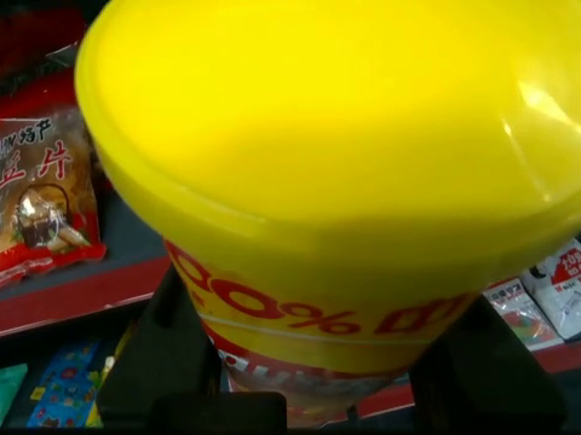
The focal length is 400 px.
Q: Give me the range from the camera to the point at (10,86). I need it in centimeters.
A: 53.4 cm
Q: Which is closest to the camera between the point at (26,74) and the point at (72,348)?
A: the point at (26,74)
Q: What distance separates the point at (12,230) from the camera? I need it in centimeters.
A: 43.8 cm
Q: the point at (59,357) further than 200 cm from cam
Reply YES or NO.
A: NO
